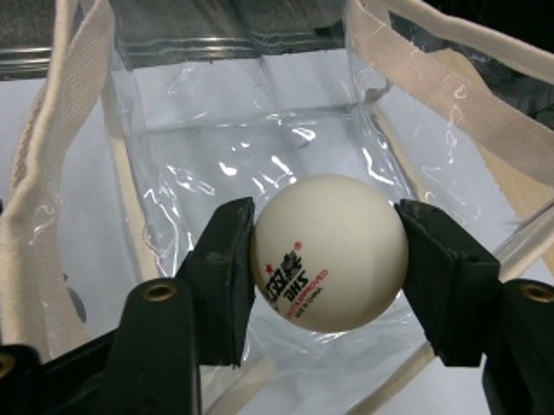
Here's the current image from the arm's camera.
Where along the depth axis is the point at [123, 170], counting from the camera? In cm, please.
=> 29.7 centimeters
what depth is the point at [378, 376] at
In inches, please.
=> 10.6 inches
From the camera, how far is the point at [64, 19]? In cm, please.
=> 11.6 centimeters
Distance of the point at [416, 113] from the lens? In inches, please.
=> 15.2 inches
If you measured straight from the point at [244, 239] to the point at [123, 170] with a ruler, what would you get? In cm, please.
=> 24.2 centimeters
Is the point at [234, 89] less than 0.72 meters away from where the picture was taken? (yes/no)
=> yes
